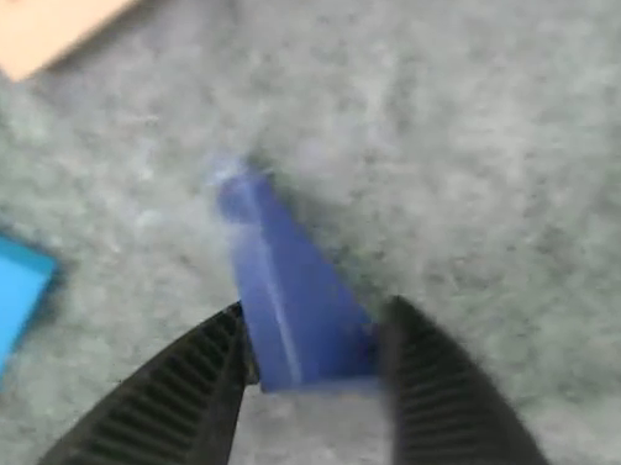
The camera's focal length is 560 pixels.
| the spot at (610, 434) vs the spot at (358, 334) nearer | The spot at (358, 334). |
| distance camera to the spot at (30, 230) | 118 millimeters. |
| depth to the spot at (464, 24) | 98 millimeters. |
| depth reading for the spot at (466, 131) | 107 millimeters. |
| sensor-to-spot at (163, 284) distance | 125 millimeters. |
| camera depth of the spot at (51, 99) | 105 millimeters. |
